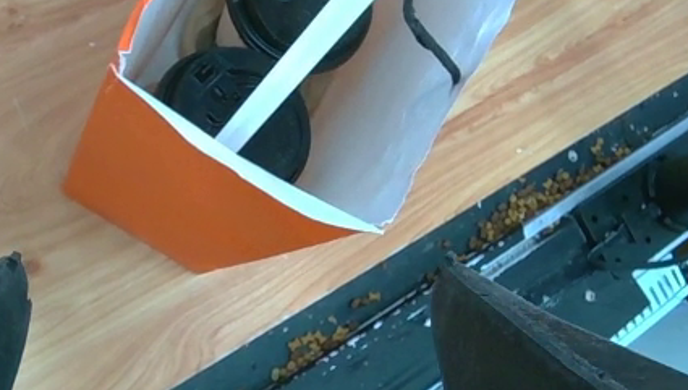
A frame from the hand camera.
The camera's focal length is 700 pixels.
What distance is there between pixel <288, 264> and pixel <565, 216>? Answer in m. Format: JSON
=> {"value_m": 0.254}
What distance is there between pixel <612, 305> and pixel <68, 156>? Answer in m. Format: JSON
=> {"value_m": 0.453}
What distance is there between pixel <573, 141> and pixel <426, 284>? Answer in m. Format: JSON
=> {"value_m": 0.191}
Next: pixel <565, 216> or pixel <68, 156>, which is closer to the camera? Format: JSON
=> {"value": "pixel <68, 156>"}
Pixel <426, 284> is how far from the camera? Answer in m. Format: JSON
=> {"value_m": 0.569}
How far away does pixel <288, 264> sit from the point where this was shot? Answer in m. Format: JSON
=> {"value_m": 0.507}
Which one's further back, pixel <447, 20> or pixel <612, 305>? Format: JSON
=> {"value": "pixel <612, 305>"}
What is the distance between the camera and pixel <573, 141>? Answer in m. Format: JSON
=> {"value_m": 0.641}
